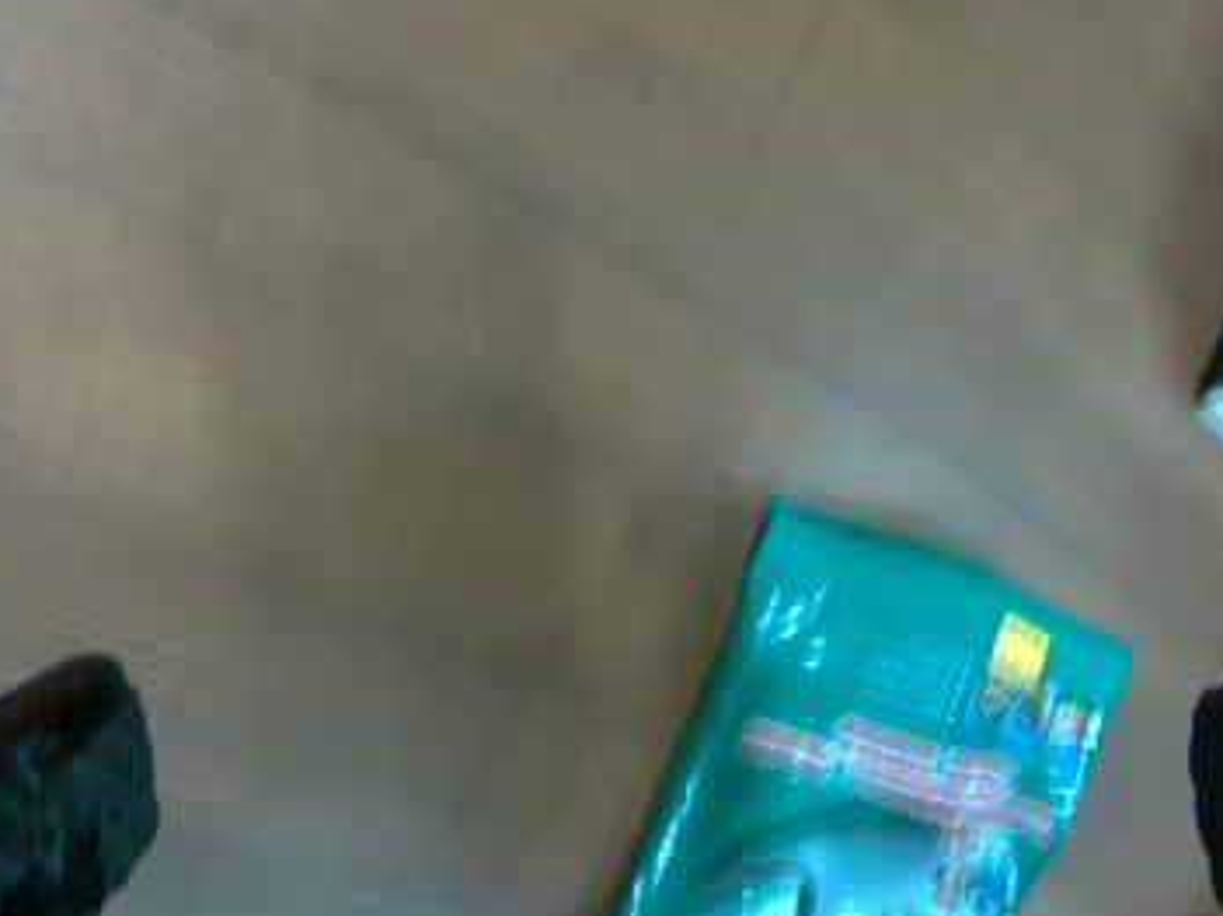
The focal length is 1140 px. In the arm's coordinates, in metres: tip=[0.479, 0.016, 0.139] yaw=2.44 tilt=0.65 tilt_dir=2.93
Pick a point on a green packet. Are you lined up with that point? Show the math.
Green packet: pixel (883, 754)
Where the gripper would land if lowered straight down: (248, 377)
Error right in the picture ≈ 0.165 m
Error up in the picture ≈ -0.127 m
Picture right, in the arm's axes = (cos(yaw), sin(yaw)) = (cos(2.44), sin(2.44)) = (-0.764, 0.645)
Picture up, in the arm's axes = (-sin(yaw), cos(yaw)) = (-0.645, -0.764)
Move = error right * picture right + error up * picture up = 0.165 * (-0.764, 0.645) + (-0.127) * (-0.645, -0.764) = (-0.044, 0.203) m
Target = tip + move = (0.479, 0.016) + (-0.044, 0.203) = (0.435, 0.219) m
Distance to move = sqrt((-0.044)^2 + 0.203^2) = 0.208 m
Lined up (within 0.02 m)? 0.208 >= 0.02, so no
